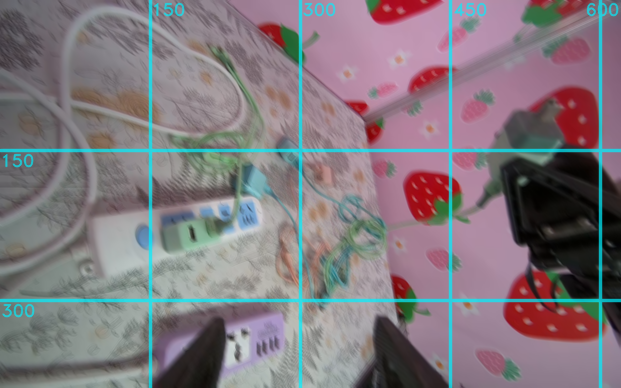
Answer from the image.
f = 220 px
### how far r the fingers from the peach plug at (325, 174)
40.8 centimetres.

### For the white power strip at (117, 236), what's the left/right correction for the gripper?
Left 16.6 centimetres.

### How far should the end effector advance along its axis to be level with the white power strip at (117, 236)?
9.8 centimetres.

